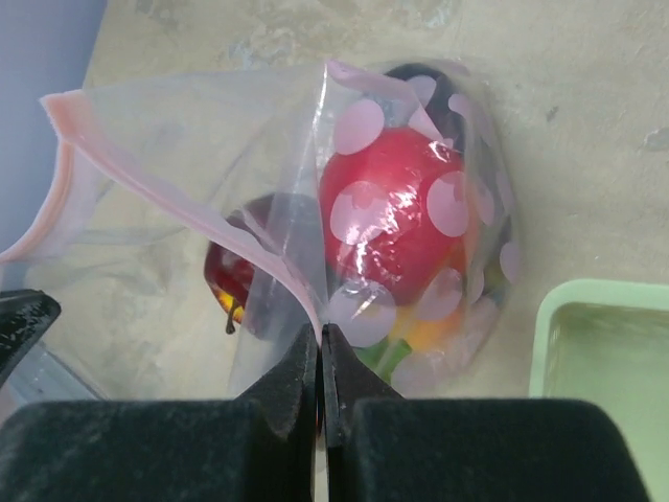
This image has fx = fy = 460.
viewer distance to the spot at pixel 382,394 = 8.5 cm
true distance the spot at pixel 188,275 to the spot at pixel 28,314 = 23.4 cm
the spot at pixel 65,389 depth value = 47.6 cm
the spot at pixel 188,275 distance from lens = 41.0 cm
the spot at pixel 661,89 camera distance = 25.7 cm
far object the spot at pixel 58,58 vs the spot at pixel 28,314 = the spot at pixel 58,58
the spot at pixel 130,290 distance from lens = 44.4 cm
